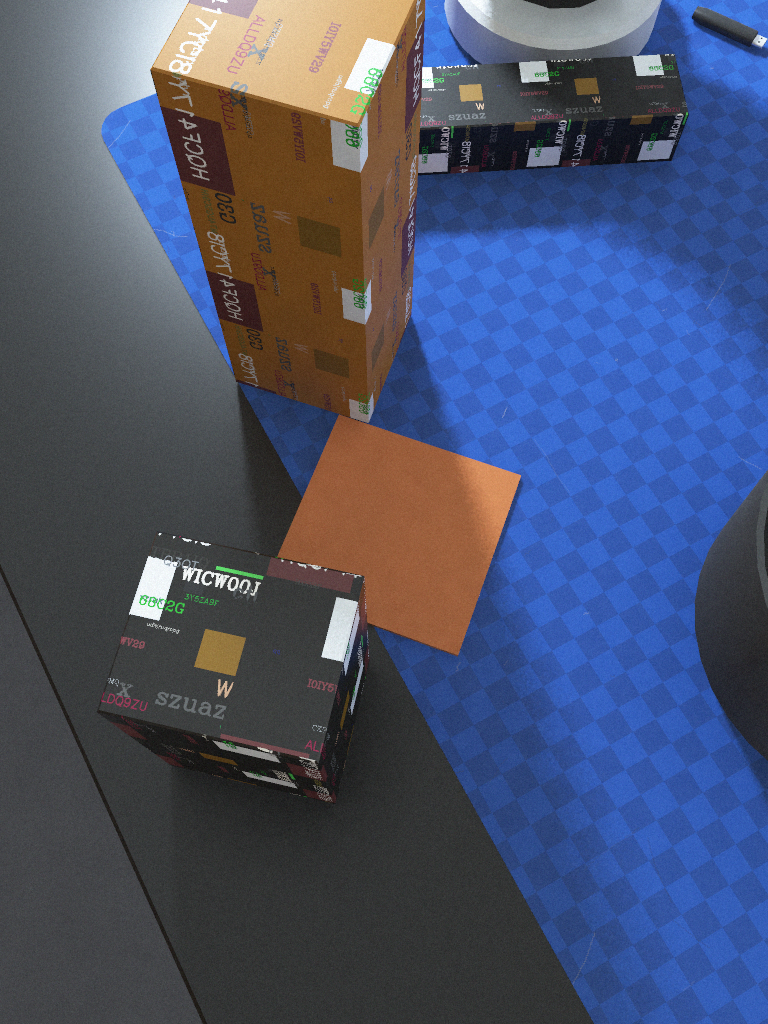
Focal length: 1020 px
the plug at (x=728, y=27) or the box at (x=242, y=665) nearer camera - the box
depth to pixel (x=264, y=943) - 44 centimeters
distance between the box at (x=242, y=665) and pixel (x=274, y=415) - 21 centimeters
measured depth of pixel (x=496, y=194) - 58 centimeters
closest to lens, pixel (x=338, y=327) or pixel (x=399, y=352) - pixel (x=338, y=327)
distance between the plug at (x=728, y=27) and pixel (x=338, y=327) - 36 centimeters
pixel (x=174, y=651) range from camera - 35 centimeters
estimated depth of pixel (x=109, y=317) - 55 centimeters
